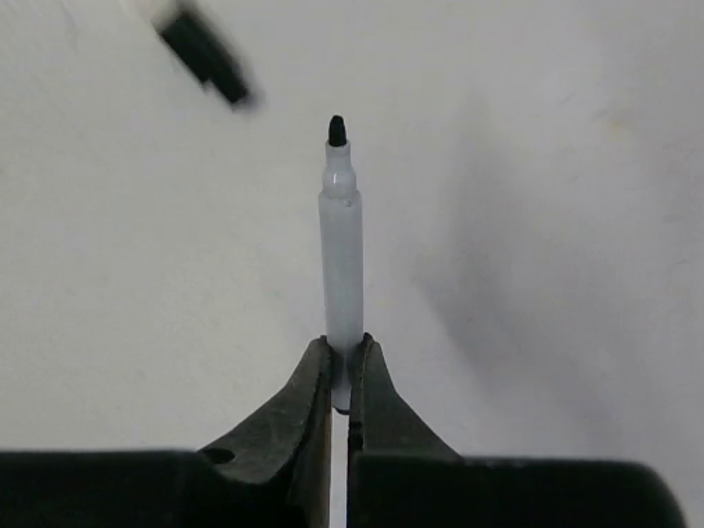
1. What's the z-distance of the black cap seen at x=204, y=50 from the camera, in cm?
It's roughly 19 cm from the lens.
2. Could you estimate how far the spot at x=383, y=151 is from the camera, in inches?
8 in from the camera.
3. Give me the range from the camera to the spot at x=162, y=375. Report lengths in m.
Maybe 0.26 m.
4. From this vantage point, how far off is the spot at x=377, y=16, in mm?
I'd say 192 mm.
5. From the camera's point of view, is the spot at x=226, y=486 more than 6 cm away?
No.
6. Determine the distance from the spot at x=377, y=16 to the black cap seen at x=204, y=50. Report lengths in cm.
I get 6 cm.
